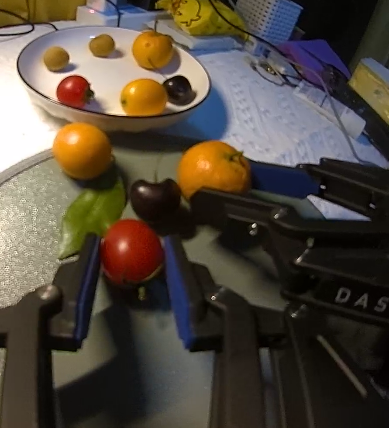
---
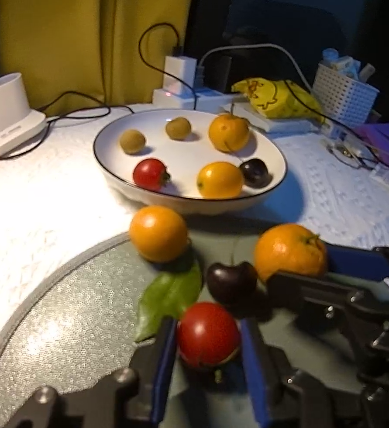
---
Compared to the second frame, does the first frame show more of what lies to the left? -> no
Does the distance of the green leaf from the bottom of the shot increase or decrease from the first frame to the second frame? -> decrease
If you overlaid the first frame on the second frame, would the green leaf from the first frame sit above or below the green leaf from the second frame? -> above
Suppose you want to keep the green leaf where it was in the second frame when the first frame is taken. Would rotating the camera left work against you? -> no
